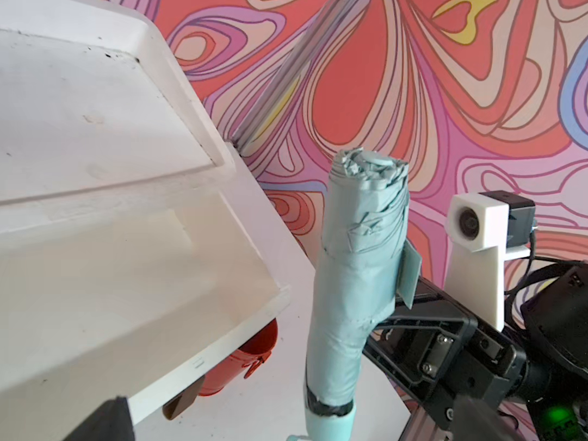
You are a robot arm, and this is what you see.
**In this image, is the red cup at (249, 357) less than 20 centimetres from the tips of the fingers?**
No.

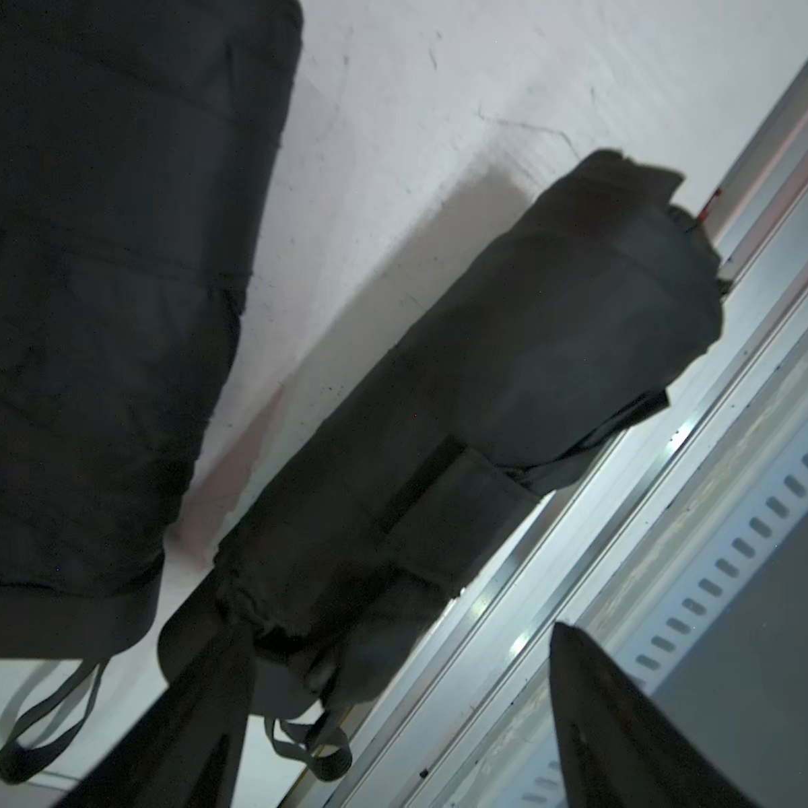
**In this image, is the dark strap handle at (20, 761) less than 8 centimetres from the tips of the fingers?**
No.

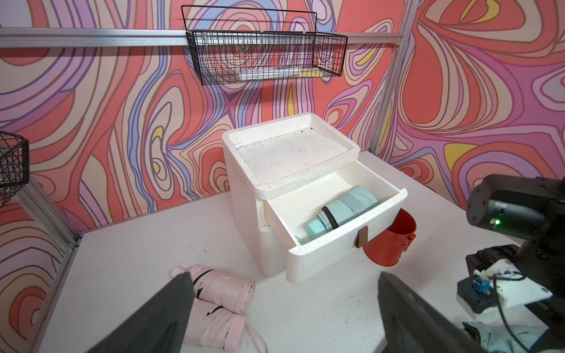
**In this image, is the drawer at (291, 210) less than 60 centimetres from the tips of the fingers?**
Yes.

